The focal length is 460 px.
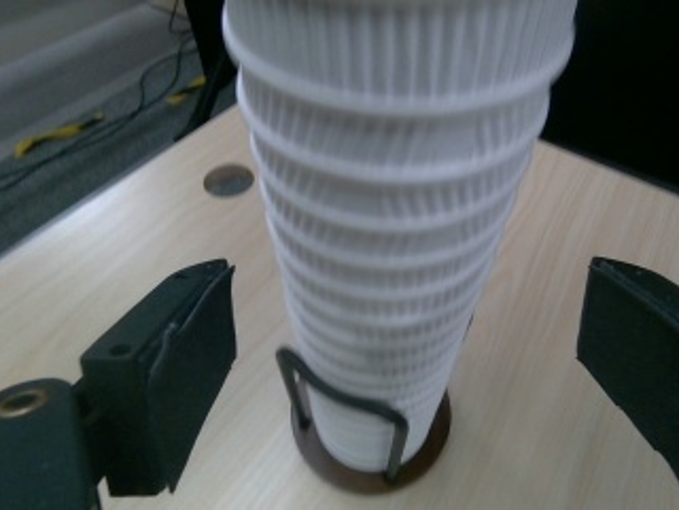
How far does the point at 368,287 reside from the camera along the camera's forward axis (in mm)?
134

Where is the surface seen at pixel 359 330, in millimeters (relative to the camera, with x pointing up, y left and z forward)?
(-25, -7, 152)

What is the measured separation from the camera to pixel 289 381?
0.242 m

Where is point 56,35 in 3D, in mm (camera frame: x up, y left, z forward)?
(717, 922, 1542)

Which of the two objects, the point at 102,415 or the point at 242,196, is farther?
the point at 242,196

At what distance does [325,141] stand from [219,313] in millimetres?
42

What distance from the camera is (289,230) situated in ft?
0.427

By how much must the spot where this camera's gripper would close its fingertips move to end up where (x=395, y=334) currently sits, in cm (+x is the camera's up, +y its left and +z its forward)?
(-1.9, -0.3, 3.9)

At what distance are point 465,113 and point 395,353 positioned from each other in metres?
0.096

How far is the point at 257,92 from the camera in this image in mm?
102

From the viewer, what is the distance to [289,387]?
0.825 ft

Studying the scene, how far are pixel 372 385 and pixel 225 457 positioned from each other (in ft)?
0.551

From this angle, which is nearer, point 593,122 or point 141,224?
point 141,224

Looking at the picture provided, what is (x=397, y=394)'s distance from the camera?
0.189m

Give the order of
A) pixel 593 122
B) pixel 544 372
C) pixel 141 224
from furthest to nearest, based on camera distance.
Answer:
pixel 593 122 → pixel 141 224 → pixel 544 372

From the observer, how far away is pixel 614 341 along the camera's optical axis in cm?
7.6

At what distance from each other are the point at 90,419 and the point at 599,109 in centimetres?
116.5

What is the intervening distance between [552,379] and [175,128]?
1522mm

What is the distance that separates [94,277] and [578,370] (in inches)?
15.51

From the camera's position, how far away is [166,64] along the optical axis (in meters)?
1.830

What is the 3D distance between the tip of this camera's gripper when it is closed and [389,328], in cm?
3.9

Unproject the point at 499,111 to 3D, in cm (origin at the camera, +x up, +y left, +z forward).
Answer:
(2.9, -3.3, 9.2)

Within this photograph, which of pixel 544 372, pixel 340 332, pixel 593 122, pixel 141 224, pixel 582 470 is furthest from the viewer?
pixel 593 122

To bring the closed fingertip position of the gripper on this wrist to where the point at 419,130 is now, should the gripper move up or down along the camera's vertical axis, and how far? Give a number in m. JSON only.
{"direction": "up", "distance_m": 0.032}

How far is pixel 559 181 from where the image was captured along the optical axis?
1.537 ft

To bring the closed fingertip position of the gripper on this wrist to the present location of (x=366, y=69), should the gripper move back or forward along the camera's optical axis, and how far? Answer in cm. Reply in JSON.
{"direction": "back", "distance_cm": 2.8}

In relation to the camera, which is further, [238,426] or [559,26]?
[238,426]
